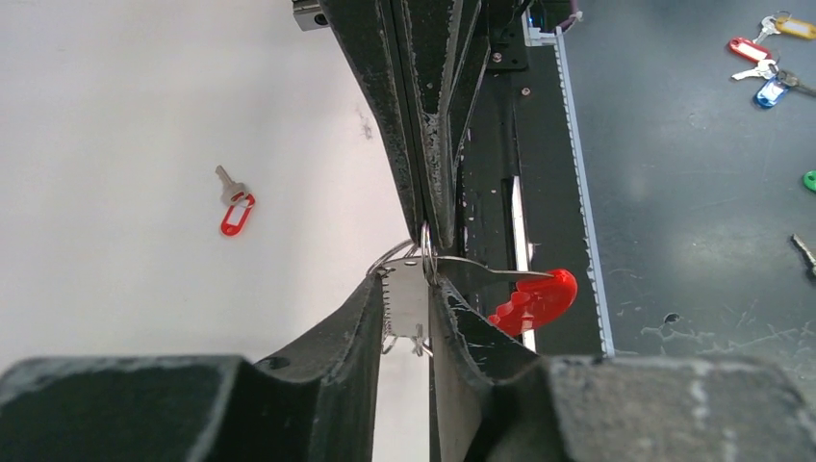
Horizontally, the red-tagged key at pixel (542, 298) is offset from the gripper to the right.
